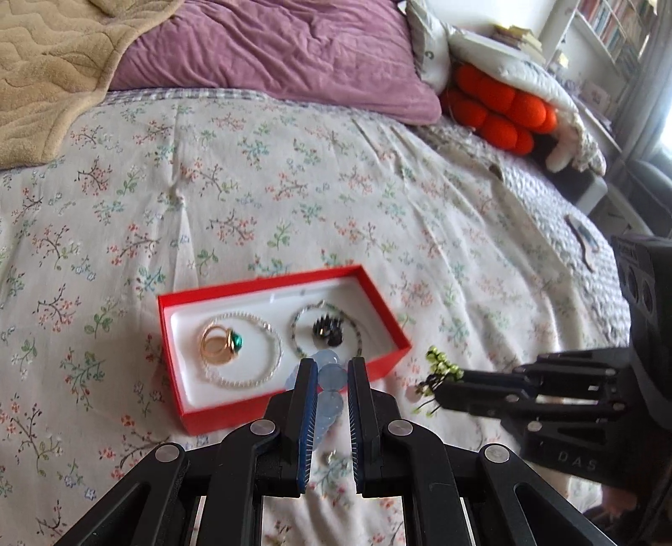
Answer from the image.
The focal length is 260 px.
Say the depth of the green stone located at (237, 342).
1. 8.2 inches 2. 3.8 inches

1

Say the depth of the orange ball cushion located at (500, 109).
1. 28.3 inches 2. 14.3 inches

1

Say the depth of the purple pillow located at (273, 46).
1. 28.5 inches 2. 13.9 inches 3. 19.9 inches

3

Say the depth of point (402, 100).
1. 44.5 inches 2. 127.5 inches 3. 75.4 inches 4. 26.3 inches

4

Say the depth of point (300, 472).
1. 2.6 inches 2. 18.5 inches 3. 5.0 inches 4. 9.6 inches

1

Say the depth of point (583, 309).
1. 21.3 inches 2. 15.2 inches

2

